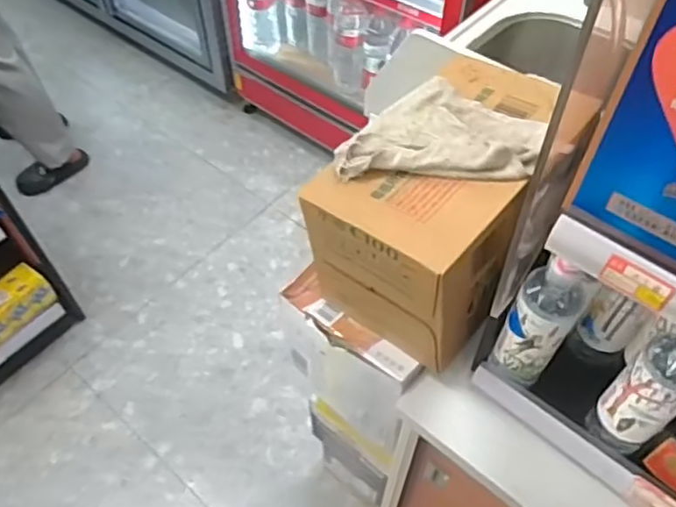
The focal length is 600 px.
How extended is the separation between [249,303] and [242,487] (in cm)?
51.9

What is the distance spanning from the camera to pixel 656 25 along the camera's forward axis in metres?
0.388

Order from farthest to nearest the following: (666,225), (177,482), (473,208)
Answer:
(177,482)
(473,208)
(666,225)

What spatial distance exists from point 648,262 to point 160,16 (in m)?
2.479

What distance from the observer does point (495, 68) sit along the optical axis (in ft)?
2.643

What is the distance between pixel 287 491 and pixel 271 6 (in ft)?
4.941

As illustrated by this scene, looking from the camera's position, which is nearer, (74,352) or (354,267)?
(354,267)

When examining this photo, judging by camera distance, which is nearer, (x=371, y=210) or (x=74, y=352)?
(x=371, y=210)

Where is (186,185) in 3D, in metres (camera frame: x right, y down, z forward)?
(-0.536, -0.240, 2.126)

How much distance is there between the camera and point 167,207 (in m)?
2.076

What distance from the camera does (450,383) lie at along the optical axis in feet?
2.556

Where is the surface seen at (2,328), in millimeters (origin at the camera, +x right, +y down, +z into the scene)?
(-834, 186, 1491)

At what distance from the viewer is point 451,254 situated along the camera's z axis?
61.3 centimetres

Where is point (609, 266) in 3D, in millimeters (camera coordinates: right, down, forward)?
(222, 10, 495)

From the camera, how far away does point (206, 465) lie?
153.5 cm

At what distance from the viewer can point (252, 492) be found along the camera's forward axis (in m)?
1.504

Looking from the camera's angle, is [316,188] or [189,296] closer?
[316,188]

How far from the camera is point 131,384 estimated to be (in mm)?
1644

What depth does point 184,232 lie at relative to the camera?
6.579ft

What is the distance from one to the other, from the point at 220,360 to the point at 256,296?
0.220 metres

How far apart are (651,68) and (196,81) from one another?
7.363 ft

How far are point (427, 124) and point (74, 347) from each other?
4.405 ft

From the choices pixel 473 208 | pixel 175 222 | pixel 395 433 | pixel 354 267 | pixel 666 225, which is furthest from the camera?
pixel 175 222
